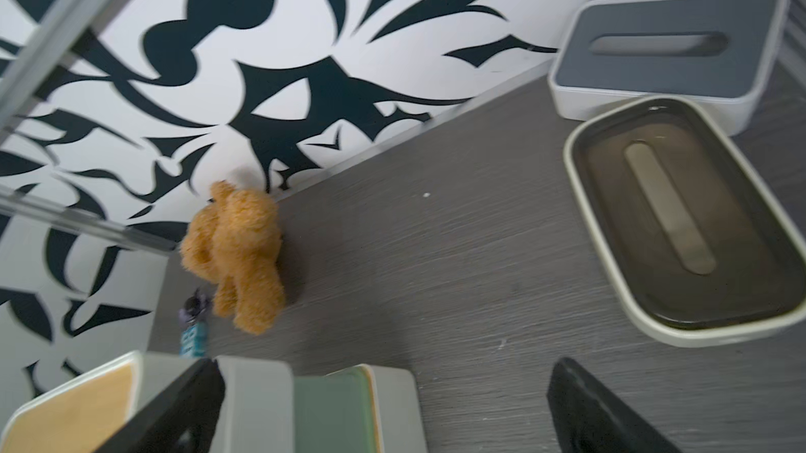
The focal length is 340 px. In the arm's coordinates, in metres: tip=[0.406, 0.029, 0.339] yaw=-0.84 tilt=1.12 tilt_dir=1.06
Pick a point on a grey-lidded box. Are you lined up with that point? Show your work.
Grey-lidded box: pixel (661, 49)
Spot straight below the gripper: (581, 399)
Gap right in the image ≈ 0.160 m
Gap up in the image ≈ 0.290 m
Image right, in the arm's axes = (cos(yaw), sin(yaw)) = (cos(-0.84), sin(-0.84)) = (0.667, -0.745)
Image up, in the arm's axes = (-sin(yaw), cos(yaw)) = (0.745, 0.667)
Move = gap right × image right + gap up × image up = 0.160 × (0.667, -0.745) + 0.290 × (0.745, 0.667) = (0.323, 0.074) m
Goal = tip + move = (0.406, 0.029) + (0.323, 0.074) = (0.729, 0.103) m
Length of the move = √(0.323² + 0.074²) = 0.331 m
Lined up (within 0.02 m)? 0.331 ≥ 0.02, so no
